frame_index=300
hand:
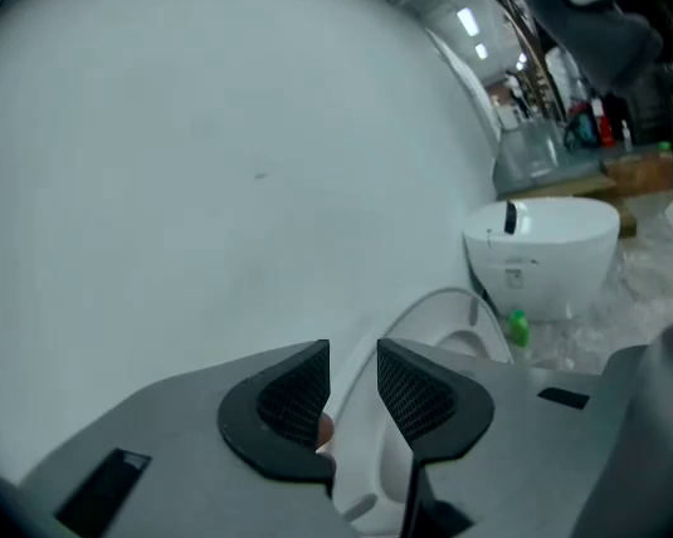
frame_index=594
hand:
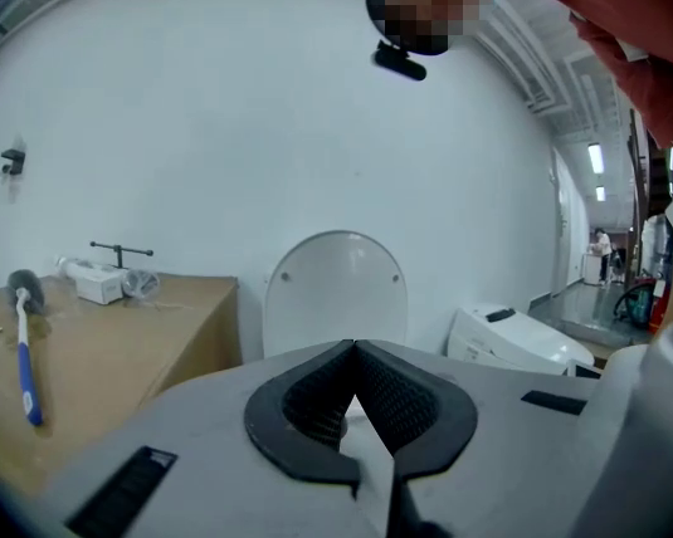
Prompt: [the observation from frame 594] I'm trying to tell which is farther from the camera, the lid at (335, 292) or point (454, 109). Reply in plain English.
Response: That would be point (454, 109).

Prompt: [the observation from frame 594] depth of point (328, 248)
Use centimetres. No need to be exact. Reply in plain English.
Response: Roughly 40 centimetres from the viewpoint.

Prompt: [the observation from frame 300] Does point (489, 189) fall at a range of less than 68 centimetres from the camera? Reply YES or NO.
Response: NO.

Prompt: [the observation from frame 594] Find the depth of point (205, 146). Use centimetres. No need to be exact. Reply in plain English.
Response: Depth: 43 centimetres.

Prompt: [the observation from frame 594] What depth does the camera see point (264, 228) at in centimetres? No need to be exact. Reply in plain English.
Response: Depth: 54 centimetres.

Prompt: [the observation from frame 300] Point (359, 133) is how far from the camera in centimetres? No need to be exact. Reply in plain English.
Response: Estimated at 38 centimetres.

